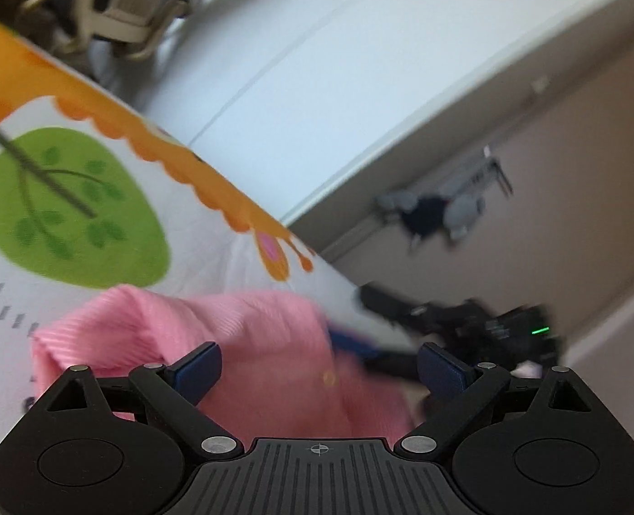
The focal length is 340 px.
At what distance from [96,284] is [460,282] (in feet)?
3.84

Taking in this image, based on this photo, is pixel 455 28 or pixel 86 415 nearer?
pixel 86 415

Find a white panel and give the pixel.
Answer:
[317, 91]

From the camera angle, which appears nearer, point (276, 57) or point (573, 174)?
point (276, 57)

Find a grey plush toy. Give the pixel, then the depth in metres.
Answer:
(431, 214), 1.080 metres

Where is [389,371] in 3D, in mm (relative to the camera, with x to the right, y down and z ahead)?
(61, 97, 277)

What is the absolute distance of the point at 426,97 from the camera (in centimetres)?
67.6

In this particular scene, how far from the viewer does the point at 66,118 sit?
21.6cm

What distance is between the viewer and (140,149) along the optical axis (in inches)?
11.15

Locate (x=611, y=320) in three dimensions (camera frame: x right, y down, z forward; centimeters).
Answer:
(112.2, 23.0, 93.3)

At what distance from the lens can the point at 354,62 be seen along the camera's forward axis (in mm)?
730

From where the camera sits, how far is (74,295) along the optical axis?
0.16m

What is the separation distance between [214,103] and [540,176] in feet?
3.63

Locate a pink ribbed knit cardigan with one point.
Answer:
(236,327)

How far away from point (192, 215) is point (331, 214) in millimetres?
672

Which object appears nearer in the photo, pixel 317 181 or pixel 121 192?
pixel 121 192

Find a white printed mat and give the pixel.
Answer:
(67, 309)

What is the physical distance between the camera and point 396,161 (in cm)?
85.0

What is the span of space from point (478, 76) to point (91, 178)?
0.75m

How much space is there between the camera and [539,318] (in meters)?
0.26

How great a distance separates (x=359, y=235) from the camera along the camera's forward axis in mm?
1277
